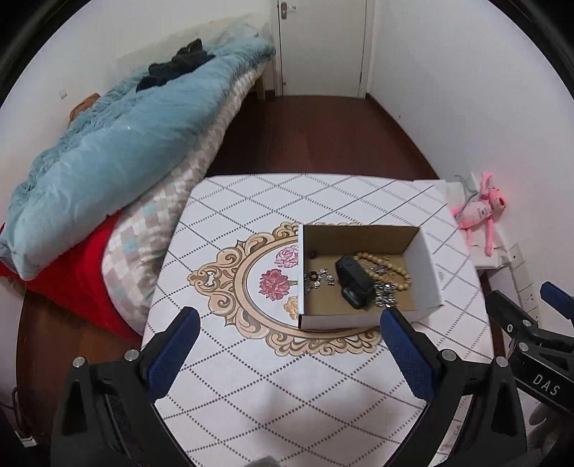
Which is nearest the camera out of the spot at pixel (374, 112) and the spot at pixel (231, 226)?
the spot at pixel (231, 226)

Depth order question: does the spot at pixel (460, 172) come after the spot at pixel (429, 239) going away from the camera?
yes

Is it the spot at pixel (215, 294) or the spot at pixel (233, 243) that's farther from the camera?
the spot at pixel (233, 243)

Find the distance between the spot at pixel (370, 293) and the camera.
25.4 cm

